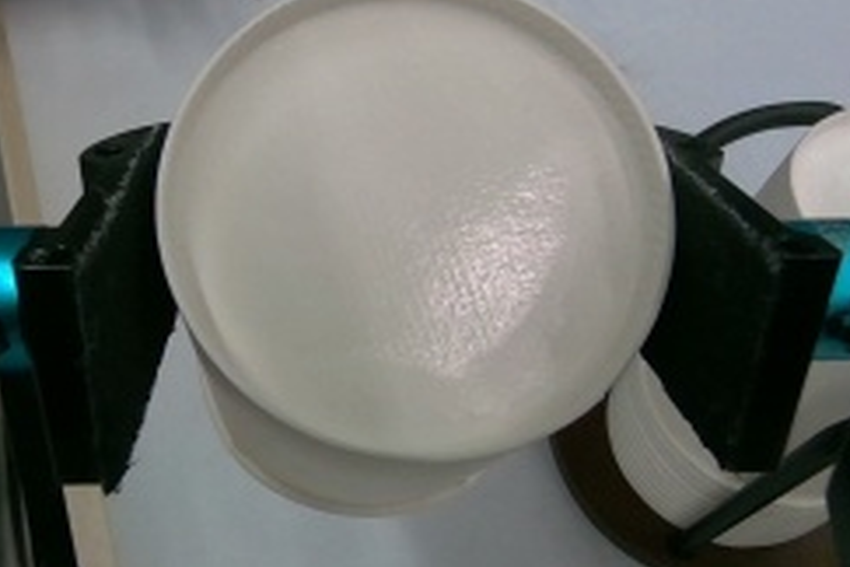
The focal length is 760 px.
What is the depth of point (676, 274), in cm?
9.5
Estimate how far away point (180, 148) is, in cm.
9.5
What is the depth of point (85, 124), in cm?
39.5
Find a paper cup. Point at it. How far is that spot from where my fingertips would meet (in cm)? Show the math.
Where the fingertips would meet: pixel (391, 264), depth ≈ 11.2 cm
Paper cup: pixel (418, 194), depth ≈ 9.7 cm
Ahead = object depth - fingertip depth = 9.7 - 11.2 = -1.5 cm
Right of the fingertips ≈ 0.2 cm
Down from the fingertips ≈ -1.0 cm
Total distance = √(ahead² + right² + down²) = √((-1.5)² + 0.2² + (-1.0)²) = 1.8 cm
